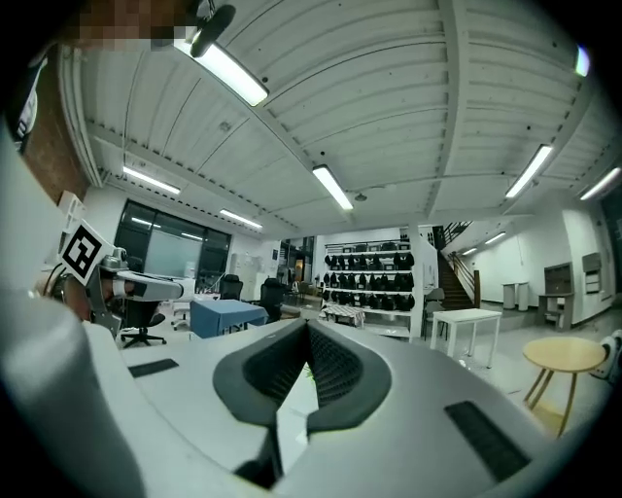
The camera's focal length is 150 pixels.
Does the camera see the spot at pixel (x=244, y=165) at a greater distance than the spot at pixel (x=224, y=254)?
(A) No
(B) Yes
(A)
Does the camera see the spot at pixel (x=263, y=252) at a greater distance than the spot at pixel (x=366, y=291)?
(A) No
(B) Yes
(B)
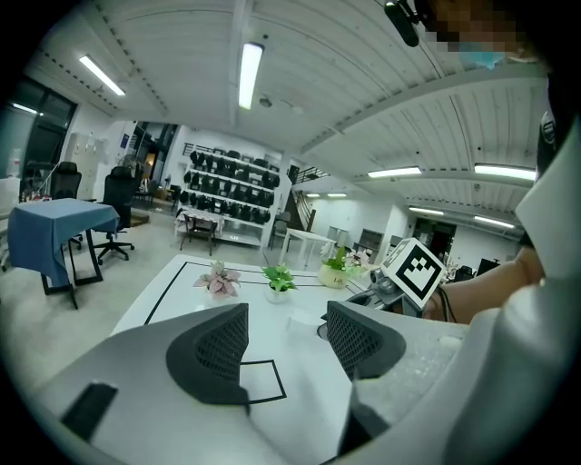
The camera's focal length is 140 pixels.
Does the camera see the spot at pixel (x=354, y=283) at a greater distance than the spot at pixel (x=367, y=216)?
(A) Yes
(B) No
(B)
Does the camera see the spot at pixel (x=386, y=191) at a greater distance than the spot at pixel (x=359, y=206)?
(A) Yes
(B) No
(B)
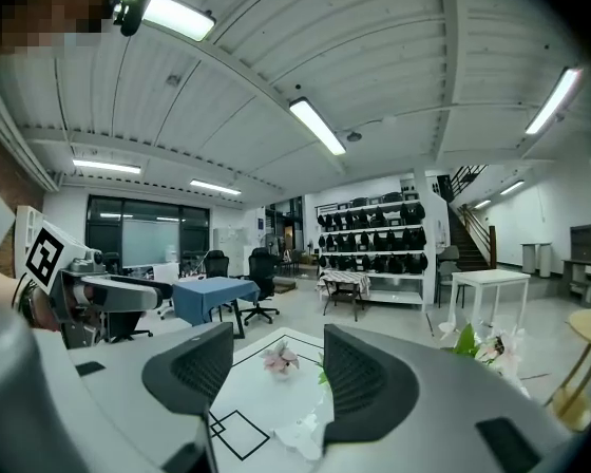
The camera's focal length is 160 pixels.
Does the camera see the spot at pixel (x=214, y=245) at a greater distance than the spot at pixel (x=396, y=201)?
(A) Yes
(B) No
(A)
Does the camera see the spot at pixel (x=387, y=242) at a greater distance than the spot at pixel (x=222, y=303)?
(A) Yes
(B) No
(A)
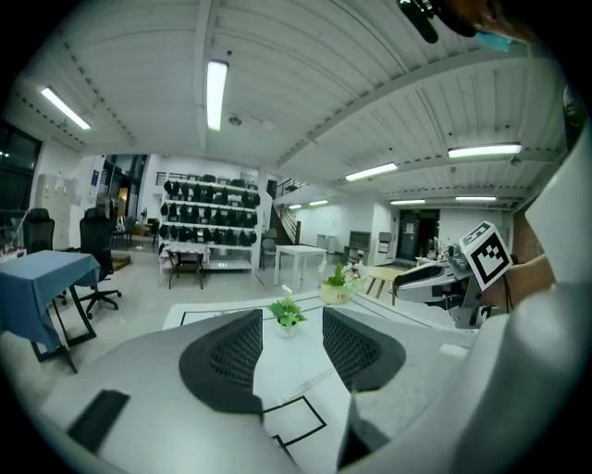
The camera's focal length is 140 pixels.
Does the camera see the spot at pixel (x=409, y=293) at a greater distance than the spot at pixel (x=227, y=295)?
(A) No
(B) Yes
(A)
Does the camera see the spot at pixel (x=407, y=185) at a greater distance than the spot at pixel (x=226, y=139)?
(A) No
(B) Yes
(B)
